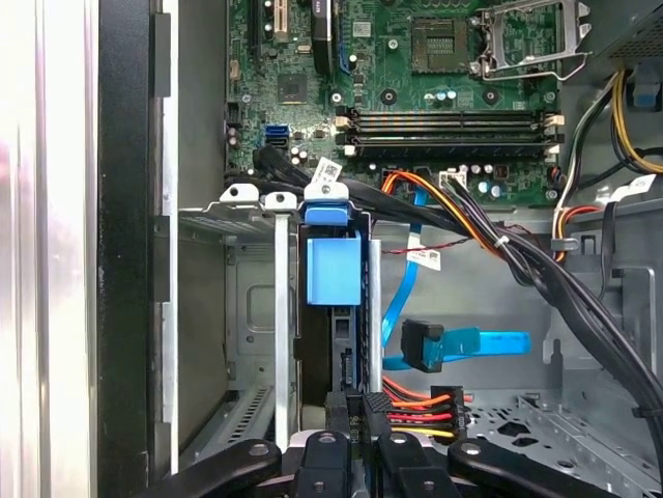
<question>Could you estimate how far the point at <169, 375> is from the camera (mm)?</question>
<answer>~152 mm</answer>
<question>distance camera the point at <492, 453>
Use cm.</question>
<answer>~10.6 cm</answer>
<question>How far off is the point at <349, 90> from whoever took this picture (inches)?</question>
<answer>~12.0 in</answer>
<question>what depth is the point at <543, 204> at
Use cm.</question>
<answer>~30.3 cm</answer>
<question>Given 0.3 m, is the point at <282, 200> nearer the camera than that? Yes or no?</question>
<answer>Yes</answer>
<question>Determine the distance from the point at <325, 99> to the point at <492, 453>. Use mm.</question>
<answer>~263 mm</answer>
